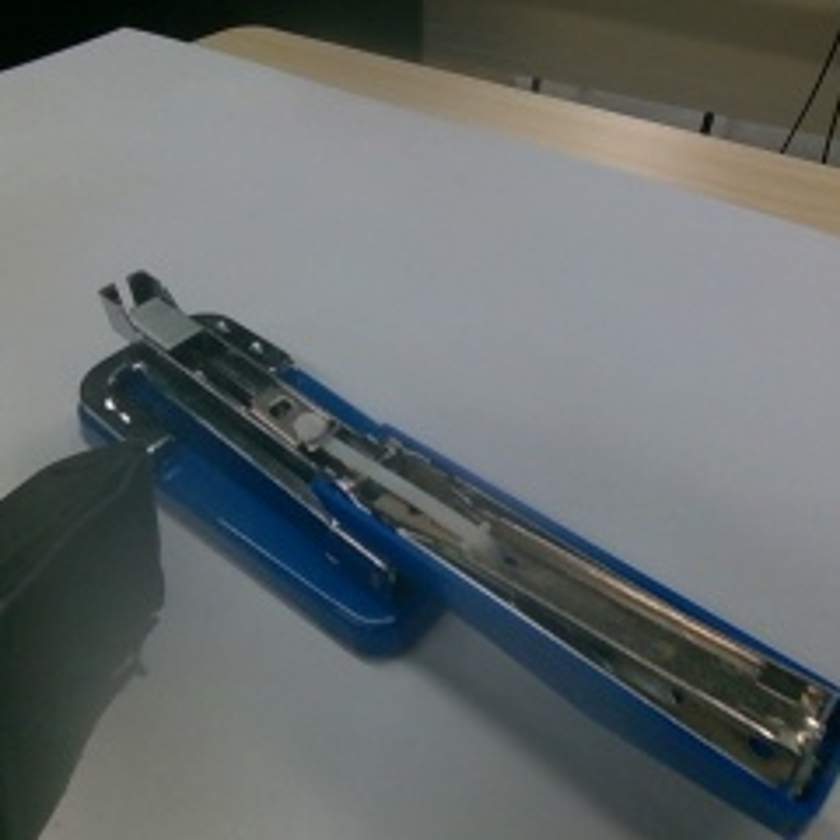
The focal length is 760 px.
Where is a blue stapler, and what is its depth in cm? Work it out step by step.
Position in the image: (379, 533)
Edge pixels: (398, 653), (497, 491)
Apparent size = sqrt((497 - 398)**2 + (653 - 491)**2) = 190 px
Real size ~ 4.4 cm
Depth = focal length * real size / apparent size = 760 * 4.4 / 190 = 17.6 cm
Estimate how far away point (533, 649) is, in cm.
14.6
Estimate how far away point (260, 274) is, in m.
0.29
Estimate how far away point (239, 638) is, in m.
0.18
